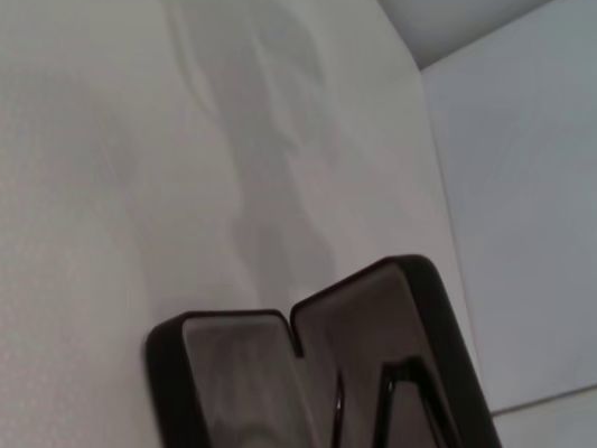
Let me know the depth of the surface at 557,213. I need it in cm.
47.8cm
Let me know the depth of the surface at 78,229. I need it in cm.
19.1cm
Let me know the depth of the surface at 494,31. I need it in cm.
61.0cm
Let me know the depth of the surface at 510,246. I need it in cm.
48.5cm
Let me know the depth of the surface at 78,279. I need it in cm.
18.4cm
